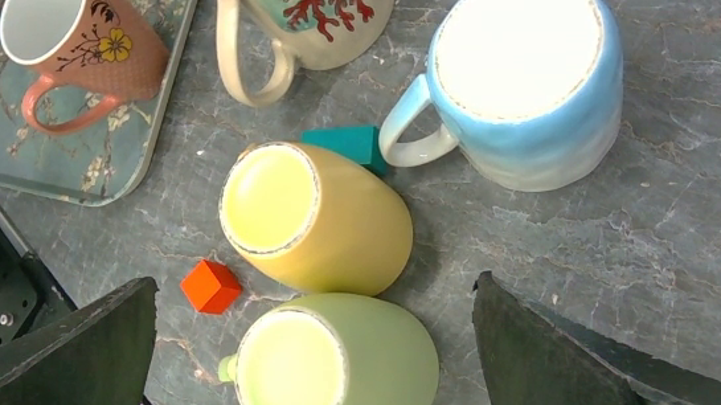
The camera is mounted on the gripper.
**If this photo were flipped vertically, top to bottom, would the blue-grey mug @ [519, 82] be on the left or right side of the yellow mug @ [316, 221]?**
right

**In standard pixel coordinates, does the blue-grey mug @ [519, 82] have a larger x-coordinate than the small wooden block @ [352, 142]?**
yes

